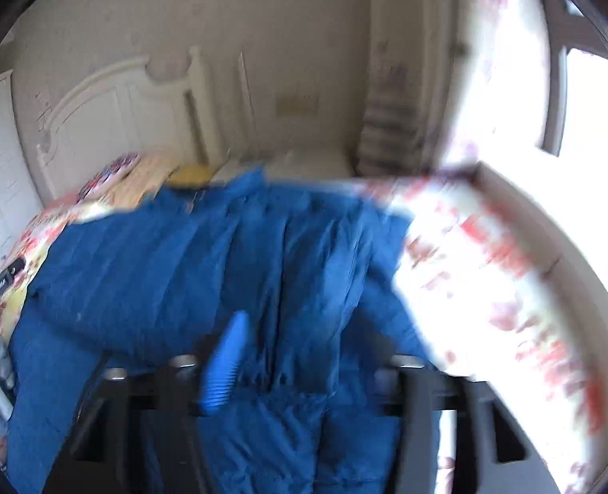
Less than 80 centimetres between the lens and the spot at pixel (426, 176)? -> yes
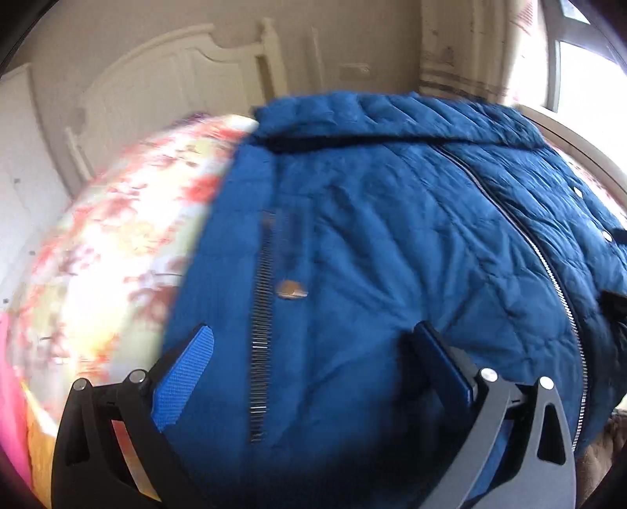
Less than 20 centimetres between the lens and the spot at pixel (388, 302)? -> yes
